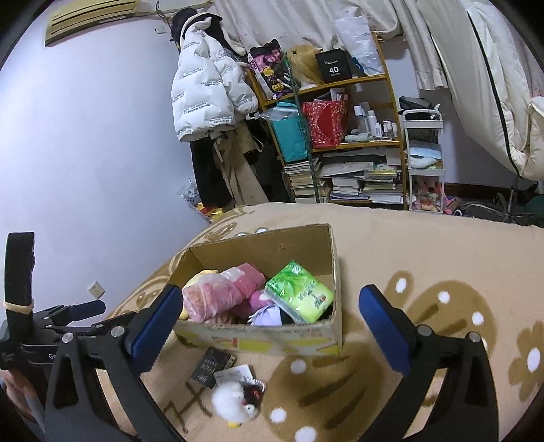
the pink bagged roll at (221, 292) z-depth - 23.9 cm
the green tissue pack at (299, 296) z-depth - 22.8 cm
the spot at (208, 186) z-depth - 117.8 cm
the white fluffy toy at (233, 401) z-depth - 17.9 cm
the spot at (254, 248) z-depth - 31.9 cm
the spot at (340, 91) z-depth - 84.1 cm
